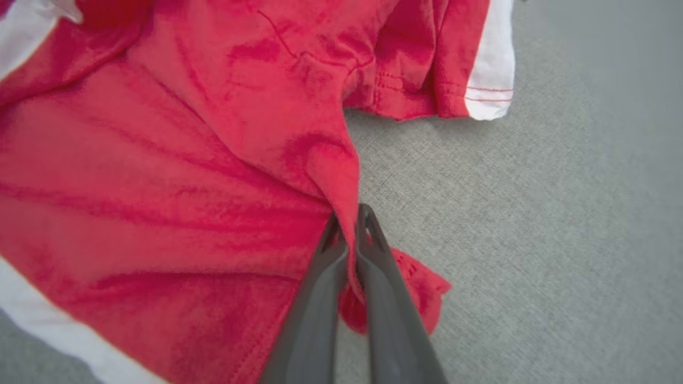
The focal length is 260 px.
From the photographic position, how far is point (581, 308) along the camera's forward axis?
0.13 m

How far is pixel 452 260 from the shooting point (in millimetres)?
125

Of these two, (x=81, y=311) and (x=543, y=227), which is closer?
(x=81, y=311)

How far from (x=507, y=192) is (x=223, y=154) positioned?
0.15 meters

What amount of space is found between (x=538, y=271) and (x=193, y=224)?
16.7 centimetres

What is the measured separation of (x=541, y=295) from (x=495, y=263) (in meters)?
0.03

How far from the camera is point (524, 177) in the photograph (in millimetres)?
147

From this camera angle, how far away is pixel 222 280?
0.11 m

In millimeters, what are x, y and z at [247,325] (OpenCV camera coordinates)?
(-38, 54, 106)

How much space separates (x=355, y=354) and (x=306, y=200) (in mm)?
68

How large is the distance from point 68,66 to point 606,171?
31.1 centimetres

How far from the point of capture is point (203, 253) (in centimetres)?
10.8

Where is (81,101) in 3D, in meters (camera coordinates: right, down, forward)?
(-0.124, -0.043, 0.121)

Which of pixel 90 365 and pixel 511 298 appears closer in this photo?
pixel 90 365

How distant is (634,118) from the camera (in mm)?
195

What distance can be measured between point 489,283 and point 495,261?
0.038 ft

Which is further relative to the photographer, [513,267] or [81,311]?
[513,267]

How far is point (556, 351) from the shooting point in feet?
0.40

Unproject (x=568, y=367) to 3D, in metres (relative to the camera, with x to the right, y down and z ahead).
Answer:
(0.108, 0.085, 0.120)

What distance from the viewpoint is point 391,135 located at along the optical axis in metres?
0.14

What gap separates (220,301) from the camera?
0.11m
